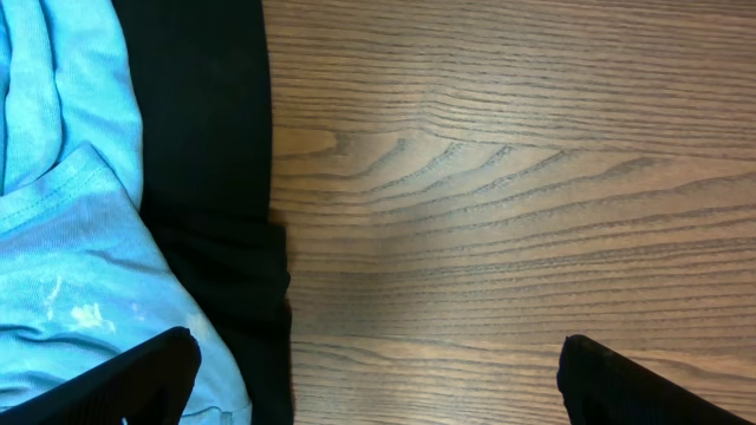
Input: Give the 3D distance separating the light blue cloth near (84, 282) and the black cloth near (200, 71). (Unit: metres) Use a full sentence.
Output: The actual distance between the light blue cloth near (84, 282) and the black cloth near (200, 71) is close to 0.126 metres.
